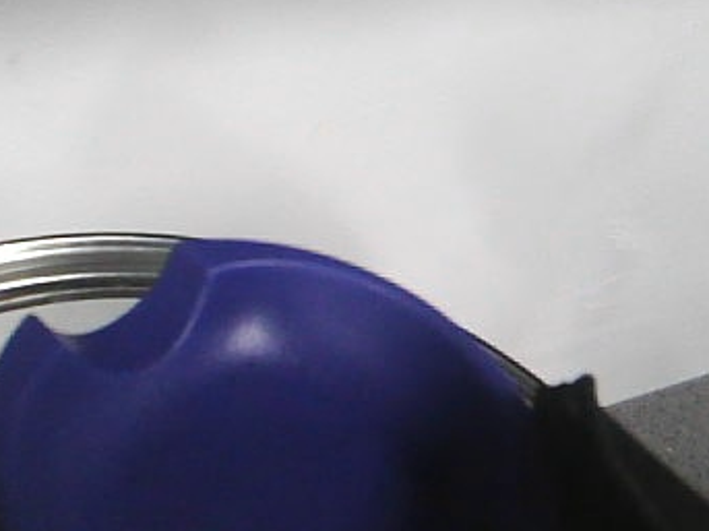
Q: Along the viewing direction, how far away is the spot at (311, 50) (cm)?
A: 33.2
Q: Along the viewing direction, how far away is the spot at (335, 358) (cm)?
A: 12.6
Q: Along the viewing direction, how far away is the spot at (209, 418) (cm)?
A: 11.7
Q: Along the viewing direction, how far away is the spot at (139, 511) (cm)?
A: 10.9
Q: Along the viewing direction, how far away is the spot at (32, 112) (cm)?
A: 29.5
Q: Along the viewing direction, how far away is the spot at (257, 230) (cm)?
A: 36.3
